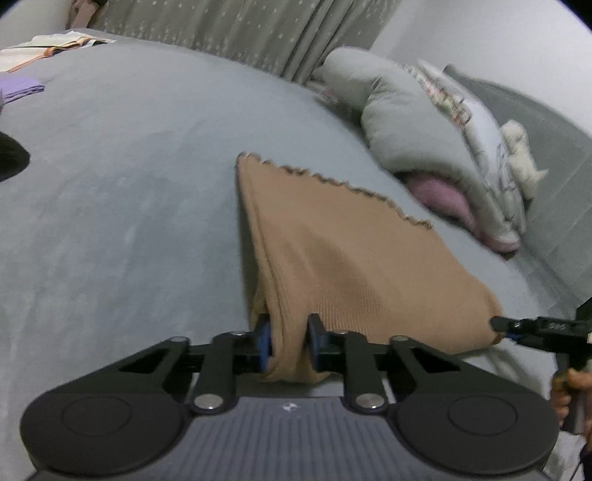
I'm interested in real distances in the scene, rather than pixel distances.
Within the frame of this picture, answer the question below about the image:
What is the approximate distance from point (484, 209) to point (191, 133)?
27.32 inches

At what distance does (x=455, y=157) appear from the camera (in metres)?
0.532

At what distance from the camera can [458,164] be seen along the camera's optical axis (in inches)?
20.86

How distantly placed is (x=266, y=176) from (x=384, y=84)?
63.2cm

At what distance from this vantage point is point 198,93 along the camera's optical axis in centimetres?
46.9

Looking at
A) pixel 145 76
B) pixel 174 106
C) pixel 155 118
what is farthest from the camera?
pixel 145 76

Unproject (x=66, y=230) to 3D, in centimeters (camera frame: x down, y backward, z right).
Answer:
(-1.8, -15.1, -16.1)

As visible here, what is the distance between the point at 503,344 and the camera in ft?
1.024

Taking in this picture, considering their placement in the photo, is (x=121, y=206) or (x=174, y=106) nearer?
(x=121, y=206)

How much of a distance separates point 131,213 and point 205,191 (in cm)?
8.1

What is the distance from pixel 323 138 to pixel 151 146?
425mm

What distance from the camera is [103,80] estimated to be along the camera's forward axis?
36.8 centimetres

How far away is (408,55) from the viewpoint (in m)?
1.698

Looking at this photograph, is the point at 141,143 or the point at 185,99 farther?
the point at 185,99

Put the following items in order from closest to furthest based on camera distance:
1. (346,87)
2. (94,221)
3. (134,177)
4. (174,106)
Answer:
(94,221)
(134,177)
(174,106)
(346,87)

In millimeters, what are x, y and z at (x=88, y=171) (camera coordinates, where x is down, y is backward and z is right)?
(-78, -198, -186)

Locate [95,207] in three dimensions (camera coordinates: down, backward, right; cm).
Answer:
(-3.9, -17.8, -15.4)

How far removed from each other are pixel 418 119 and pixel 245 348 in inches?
27.67

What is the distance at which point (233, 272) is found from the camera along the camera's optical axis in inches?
7.87

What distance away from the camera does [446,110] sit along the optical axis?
59.2 centimetres

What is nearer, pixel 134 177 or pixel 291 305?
pixel 291 305

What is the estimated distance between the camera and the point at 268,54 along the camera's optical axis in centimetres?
179.7

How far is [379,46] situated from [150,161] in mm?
2579
